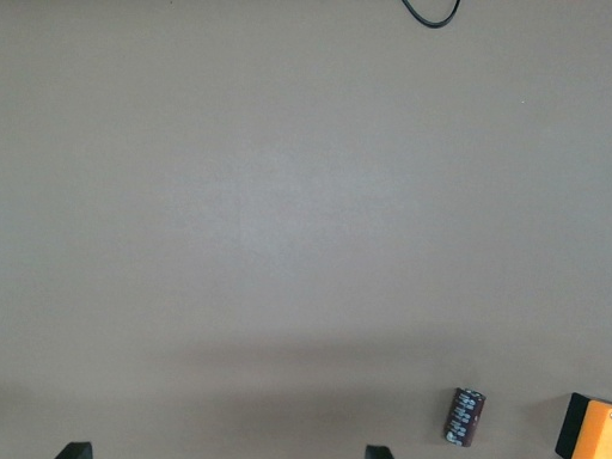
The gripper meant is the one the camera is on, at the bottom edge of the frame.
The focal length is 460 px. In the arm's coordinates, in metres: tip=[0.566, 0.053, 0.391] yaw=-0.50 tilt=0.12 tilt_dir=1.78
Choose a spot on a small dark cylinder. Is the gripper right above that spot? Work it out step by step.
Small dark cylinder: pixel (464, 416)
Going straight down, the gripper lands at: (277, 329)
Offset right in the image ≈ 0.212 m
Offset up in the image ≈ -0.100 m
Image right, in the arm's axes = (cos(yaw), sin(yaw)) = (cos(-0.50), sin(-0.50)) = (0.878, -0.479)
Image up, in the arm's axes = (-sin(yaw), cos(yaw)) = (0.479, 0.878)
Move = offset right × image right + offset up × image up = 0.212 × (0.878, -0.479) + (-0.100) × (0.479, 0.878) = (0.138, -0.189) m
New position = tip + move = (0.566, 0.053) + (0.138, -0.189) = (0.704, -0.136) m
Distance to move = √(0.138² + (-0.189)²) = 0.234 m
Lined up (within 0.02 m)? 0.234 ≥ 0.02, so no
